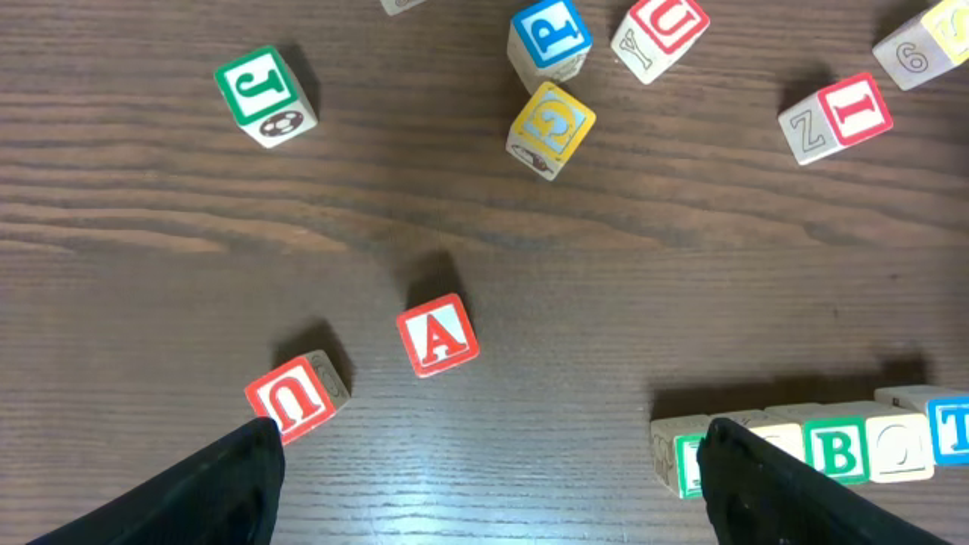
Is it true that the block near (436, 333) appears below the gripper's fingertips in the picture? no
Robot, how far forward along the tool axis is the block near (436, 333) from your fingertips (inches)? 4.5
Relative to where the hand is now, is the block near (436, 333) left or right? left
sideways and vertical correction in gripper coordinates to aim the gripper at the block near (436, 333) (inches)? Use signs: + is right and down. (-0.9, 1.9)
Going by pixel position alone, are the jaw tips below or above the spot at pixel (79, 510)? above
